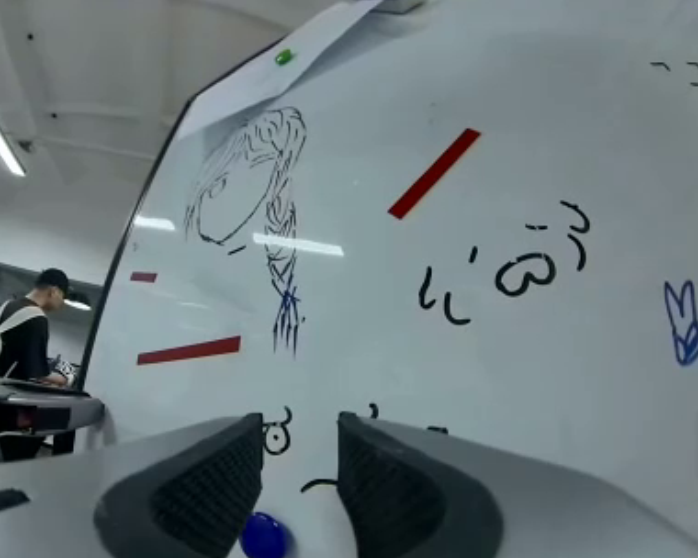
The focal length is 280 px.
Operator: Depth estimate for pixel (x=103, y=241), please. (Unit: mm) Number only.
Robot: 2981
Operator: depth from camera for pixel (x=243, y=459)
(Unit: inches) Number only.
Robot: 3.4
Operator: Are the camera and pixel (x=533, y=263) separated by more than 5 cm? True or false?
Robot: true
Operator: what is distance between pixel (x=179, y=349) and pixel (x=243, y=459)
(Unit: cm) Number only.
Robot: 13.9
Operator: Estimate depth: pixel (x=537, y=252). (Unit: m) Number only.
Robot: 0.124
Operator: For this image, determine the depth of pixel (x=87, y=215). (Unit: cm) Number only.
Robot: 284.9
